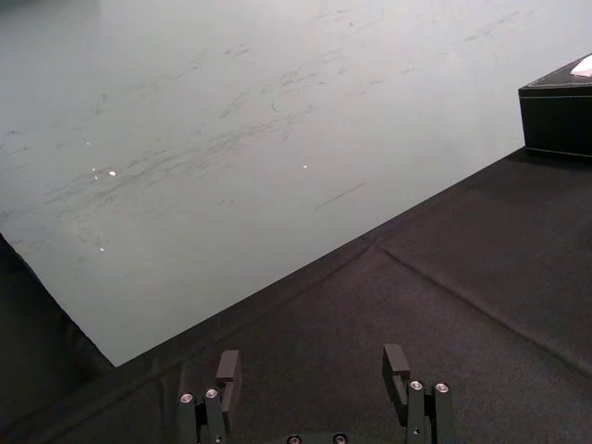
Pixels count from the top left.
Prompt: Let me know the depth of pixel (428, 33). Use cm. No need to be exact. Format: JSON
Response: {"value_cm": 71}

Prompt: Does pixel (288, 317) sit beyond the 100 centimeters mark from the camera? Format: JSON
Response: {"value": false}

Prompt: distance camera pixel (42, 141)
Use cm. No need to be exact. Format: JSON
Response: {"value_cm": 58}

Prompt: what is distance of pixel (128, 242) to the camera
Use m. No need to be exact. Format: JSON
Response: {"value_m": 0.66}

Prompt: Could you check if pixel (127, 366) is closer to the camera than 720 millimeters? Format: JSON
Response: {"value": true}

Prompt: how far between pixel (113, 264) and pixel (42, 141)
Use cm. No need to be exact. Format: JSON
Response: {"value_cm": 23}

